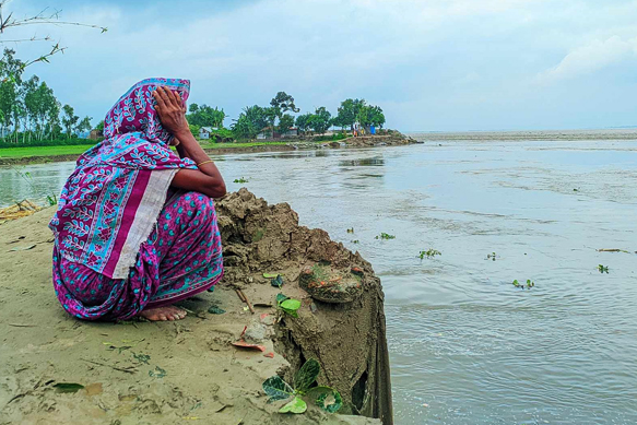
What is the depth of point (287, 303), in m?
2.79
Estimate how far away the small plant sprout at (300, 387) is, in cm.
211.7
